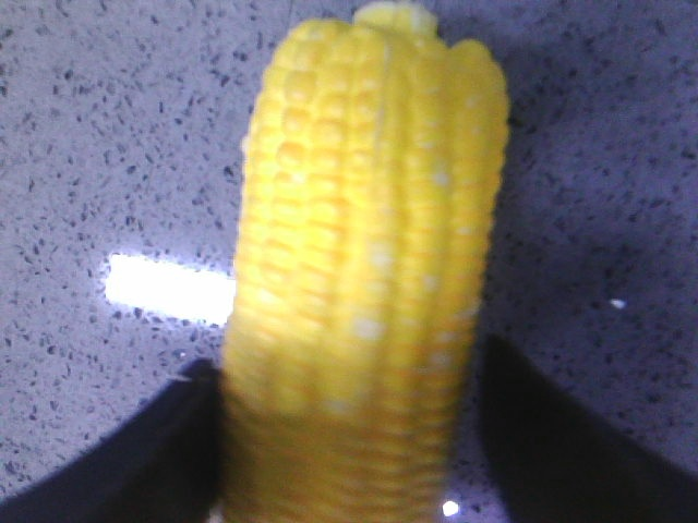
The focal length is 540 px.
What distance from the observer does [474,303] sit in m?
0.104

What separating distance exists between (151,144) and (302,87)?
65mm

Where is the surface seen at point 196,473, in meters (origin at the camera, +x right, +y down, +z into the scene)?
(-0.020, 0.030, 0.073)

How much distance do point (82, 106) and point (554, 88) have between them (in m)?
0.122

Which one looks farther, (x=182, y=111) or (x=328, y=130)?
(x=182, y=111)

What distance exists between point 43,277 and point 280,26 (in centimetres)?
9.4

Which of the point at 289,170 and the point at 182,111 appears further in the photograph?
the point at 182,111

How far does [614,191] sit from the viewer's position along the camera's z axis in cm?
13.3

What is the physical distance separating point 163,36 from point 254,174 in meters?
0.064

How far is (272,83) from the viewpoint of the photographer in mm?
102

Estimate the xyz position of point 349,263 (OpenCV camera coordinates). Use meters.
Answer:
(0.001, 0.003, 0.094)

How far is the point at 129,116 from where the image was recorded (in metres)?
0.144

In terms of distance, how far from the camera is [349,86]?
0.092m

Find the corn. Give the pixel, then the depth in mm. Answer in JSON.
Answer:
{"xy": [371, 251], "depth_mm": 93}

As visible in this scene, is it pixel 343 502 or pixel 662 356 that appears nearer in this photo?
pixel 343 502

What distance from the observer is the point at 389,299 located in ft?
0.314

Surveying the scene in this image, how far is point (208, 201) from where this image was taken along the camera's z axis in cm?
14.3

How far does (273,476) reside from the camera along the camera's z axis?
0.319 ft
